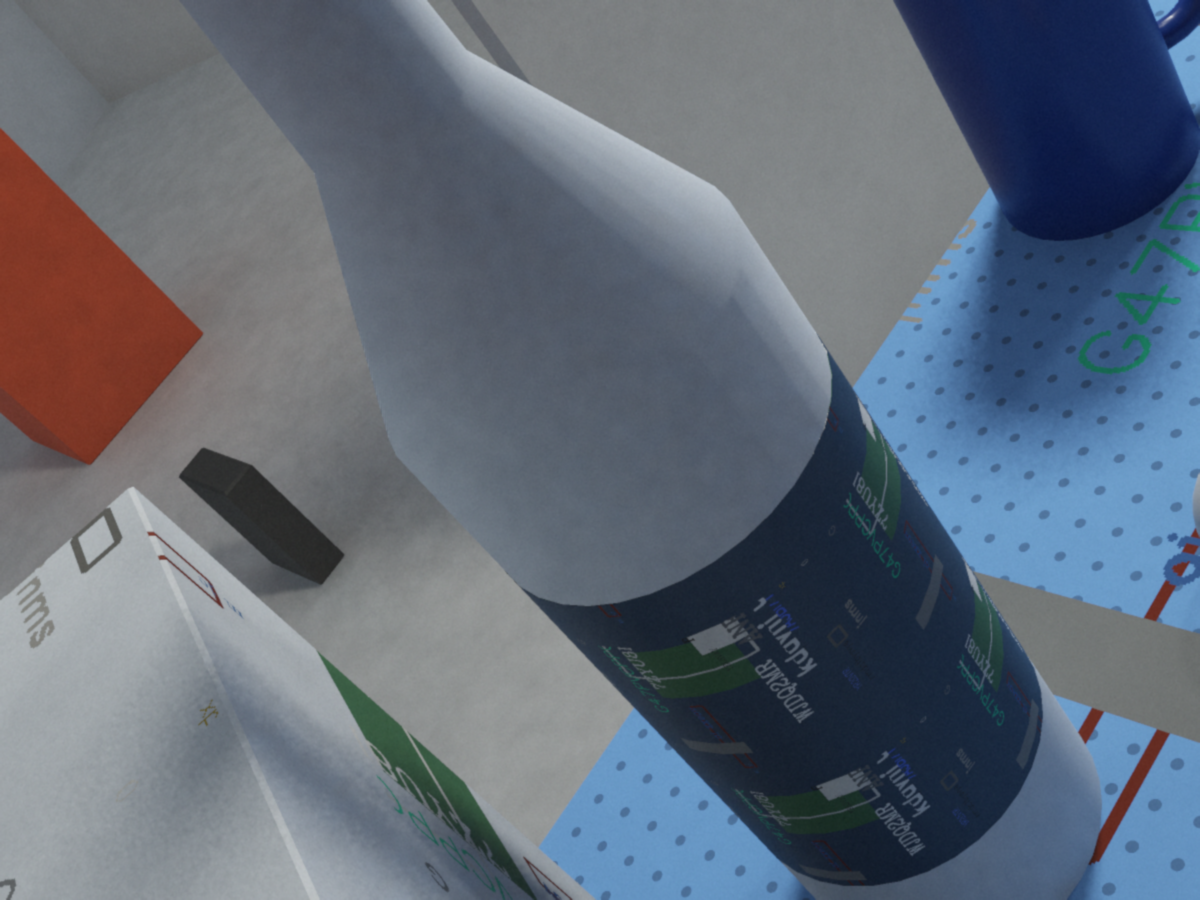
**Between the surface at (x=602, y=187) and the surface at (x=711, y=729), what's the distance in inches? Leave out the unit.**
4.5

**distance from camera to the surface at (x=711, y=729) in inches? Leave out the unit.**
12.7

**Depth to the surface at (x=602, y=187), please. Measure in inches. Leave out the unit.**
10.5

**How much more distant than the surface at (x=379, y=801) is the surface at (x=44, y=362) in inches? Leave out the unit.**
100.9

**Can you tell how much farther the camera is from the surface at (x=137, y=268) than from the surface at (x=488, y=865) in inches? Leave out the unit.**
102.6

